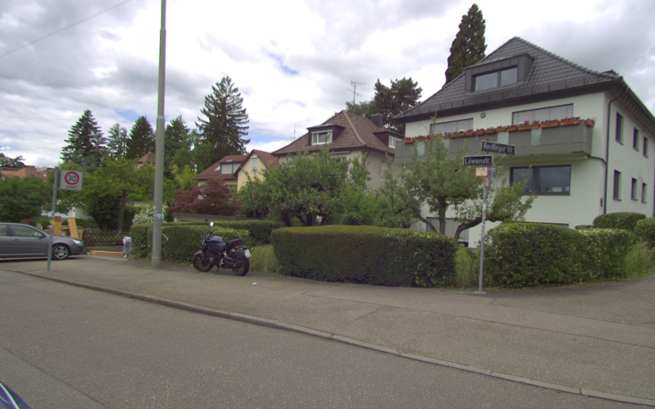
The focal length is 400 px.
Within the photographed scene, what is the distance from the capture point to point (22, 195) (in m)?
21.6

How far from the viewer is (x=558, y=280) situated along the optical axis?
26.8 feet

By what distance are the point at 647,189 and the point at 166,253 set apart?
27892 millimetres

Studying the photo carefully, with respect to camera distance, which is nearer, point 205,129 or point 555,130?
point 555,130

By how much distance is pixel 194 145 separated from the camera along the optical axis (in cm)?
6976

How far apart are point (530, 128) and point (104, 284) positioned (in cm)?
1770

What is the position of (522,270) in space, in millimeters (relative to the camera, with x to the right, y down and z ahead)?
(3942, 1294, 8041)

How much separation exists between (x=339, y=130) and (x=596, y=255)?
89.2 ft

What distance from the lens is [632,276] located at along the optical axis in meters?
8.88

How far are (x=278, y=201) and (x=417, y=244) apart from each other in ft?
16.6

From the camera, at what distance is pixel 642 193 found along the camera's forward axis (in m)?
23.4

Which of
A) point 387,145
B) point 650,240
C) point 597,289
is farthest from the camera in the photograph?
point 387,145

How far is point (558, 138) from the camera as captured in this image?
686 inches

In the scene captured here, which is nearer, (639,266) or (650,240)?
(639,266)

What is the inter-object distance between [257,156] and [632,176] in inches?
1410

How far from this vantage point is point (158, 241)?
40.3 ft

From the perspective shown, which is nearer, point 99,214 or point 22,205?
point 22,205

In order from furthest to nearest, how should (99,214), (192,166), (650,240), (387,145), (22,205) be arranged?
(192,166)
(387,145)
(99,214)
(22,205)
(650,240)

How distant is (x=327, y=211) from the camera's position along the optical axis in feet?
41.9

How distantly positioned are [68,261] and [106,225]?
42.8 ft

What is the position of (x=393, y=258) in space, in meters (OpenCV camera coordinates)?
(1.41, 1.12, 8.48)

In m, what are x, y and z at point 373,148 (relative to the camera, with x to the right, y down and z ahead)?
(3.75, -4.39, 32.14)

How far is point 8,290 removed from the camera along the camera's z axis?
8.68 meters
